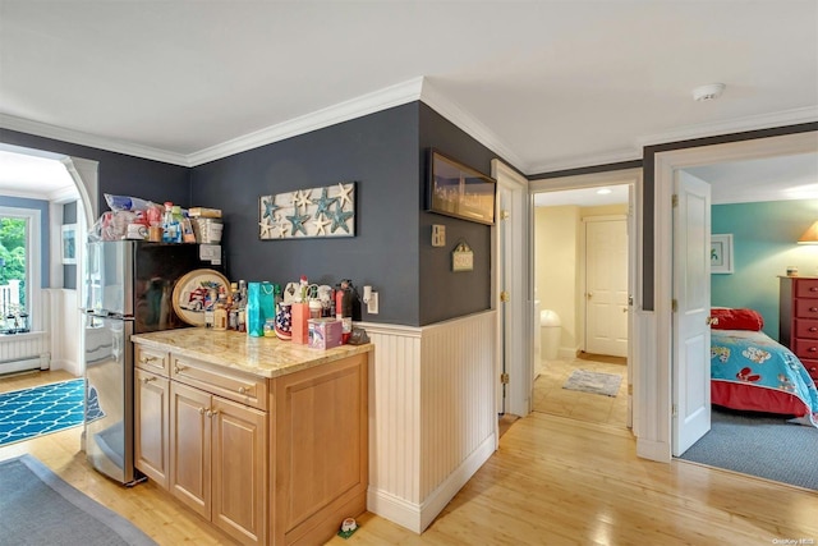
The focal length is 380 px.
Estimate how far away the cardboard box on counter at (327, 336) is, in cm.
194.2
